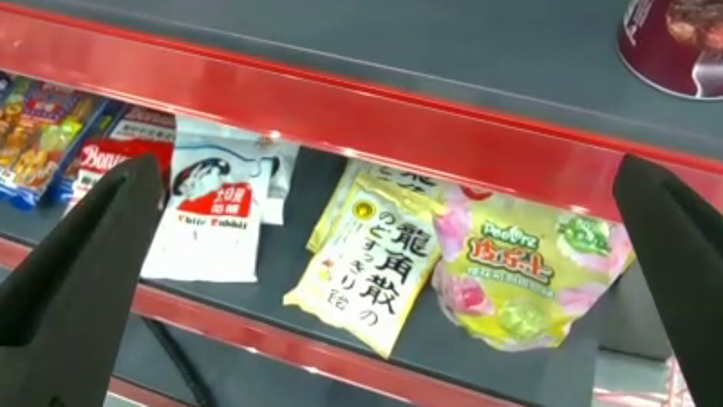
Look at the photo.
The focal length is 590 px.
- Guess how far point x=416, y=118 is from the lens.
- 27.9 cm
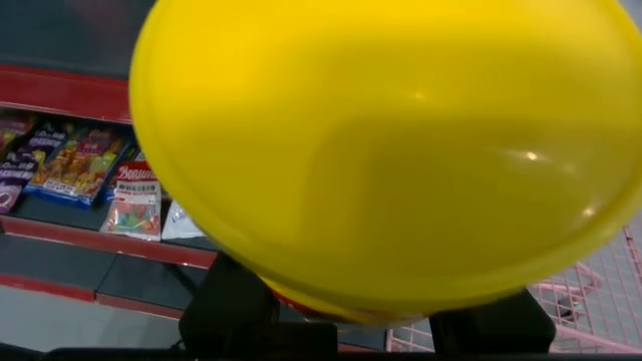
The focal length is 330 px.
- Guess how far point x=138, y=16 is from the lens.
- 35.1 cm
